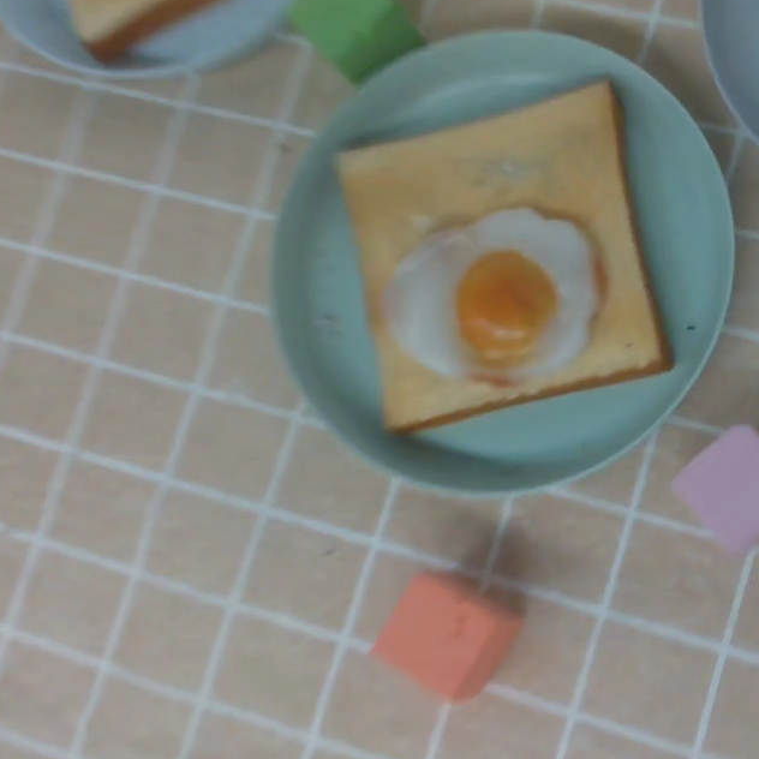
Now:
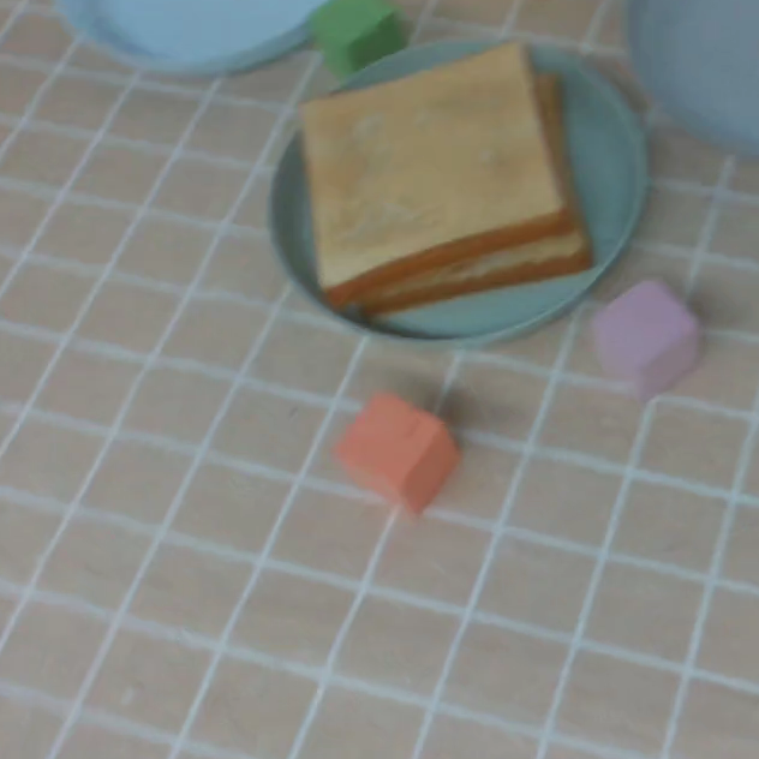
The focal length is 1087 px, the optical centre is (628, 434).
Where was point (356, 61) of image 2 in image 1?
[362, 68]
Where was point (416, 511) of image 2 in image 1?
[475, 693]
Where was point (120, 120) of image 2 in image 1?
[91, 139]
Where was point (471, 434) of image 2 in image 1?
[533, 591]
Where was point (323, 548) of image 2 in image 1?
[376, 732]
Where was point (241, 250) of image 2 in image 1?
[252, 330]
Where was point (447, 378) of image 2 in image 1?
[502, 519]
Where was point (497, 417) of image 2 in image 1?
[564, 568]
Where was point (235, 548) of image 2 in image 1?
[283, 722]
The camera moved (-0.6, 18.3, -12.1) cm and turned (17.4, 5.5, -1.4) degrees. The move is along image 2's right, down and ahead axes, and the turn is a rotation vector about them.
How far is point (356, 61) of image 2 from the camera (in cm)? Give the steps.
Match in image 1: (362, 68)
Lens distortion: small
Without the rotation = (362, 68) rotated by (-17.4, -5.5, 1.4) degrees = (270, 399)
Parallax in y = 399 − 61 = 338 px
Pixels from centre = 399 − 434 = -35 px
Depth = (focal length × move down − pixels from centre × move ahead) ÷ parallax = (1087 × 18.3 − (-35) × (-12.1)) ÷ 338 = (19892.1 − 423.5) ÷ 338 = 19468.6 ÷ 338 = 57.6 cm
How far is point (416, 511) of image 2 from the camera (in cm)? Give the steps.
Match in image 1: (475, 693)
Lens distortion: small
Without the rotation = (475, 693) rotated by (-17.4, -5.5, 1.4) degrees = (326, 1086)
Parallax in y = 1086 − 511 = 575 px
Pixels from centre = 1086 − 434 = 652 px
Depth = (focal length × move down − pixels from centre × move ahead) ÷ parallax = (1087 × 18.3 − 652 × (-12.1)) ÷ 575 = (19892.1 − (-7889.2)) ÷ 575 = 27781.3 ÷ 575 = 48.3 cm
